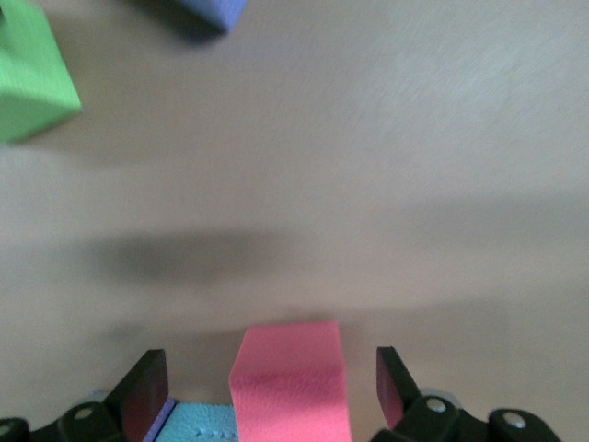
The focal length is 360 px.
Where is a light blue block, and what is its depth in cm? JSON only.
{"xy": [193, 423], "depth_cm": 22.9}
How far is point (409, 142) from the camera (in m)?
0.212
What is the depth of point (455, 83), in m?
0.206
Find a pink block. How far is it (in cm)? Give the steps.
Position in the image: (287, 378)
Opposite edges: (230, 388), (345, 381)
Apparent span = √((345 − 230)² + (388 − 381)²) = 115 px
True span ≈ 5.8 cm
Depth = focal length × true span / apparent span = 360 × 5.8 / 115 = 18.2 cm
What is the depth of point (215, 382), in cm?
24.1
